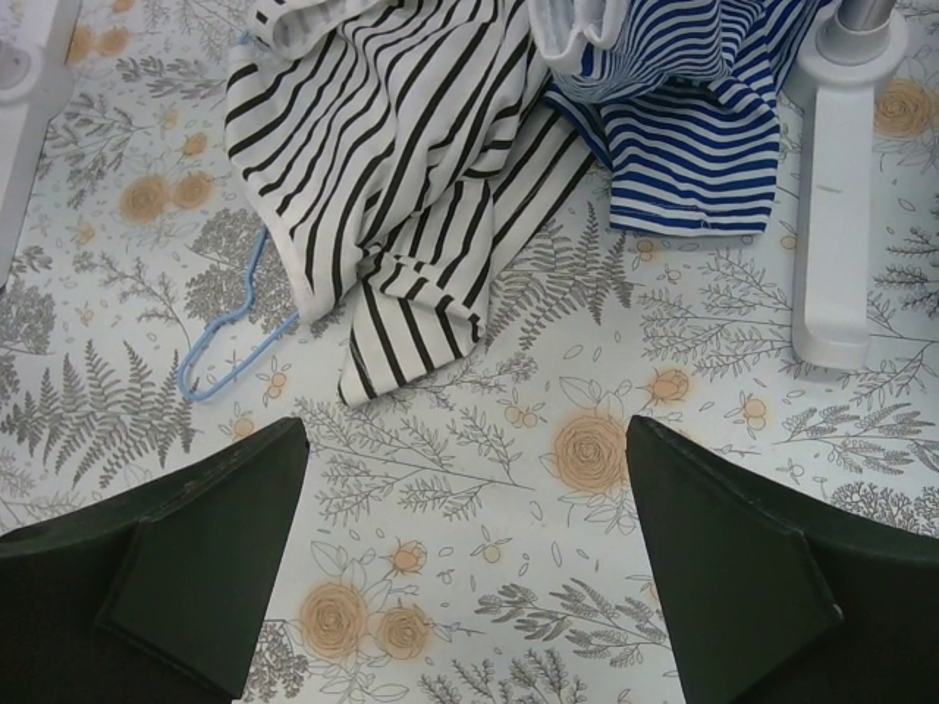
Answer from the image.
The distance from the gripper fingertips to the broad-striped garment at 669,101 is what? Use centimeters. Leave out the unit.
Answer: 27.3
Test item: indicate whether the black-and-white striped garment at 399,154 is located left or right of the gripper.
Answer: left
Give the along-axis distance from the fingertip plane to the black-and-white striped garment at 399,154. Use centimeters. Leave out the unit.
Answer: 21.4
